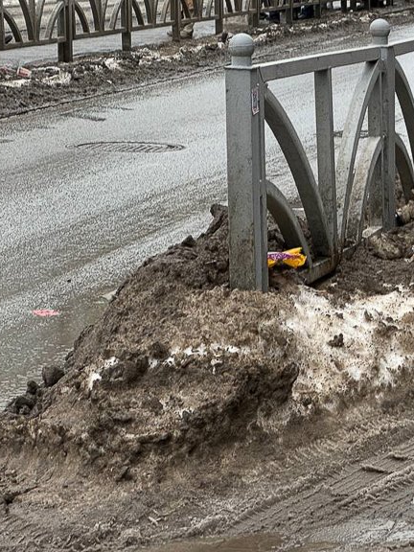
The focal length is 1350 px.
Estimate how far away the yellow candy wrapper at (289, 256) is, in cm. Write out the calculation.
Edge pixels: (266, 263), (306, 256)
Actual span ≈ 18.2 cm
Apparent span = √((306 - 266)² + (263 - 256)²) = 41 px
Distance from the camera = focal length × actual span / apparent span = 1350 × 18.2 / 41 = 599.3 cm
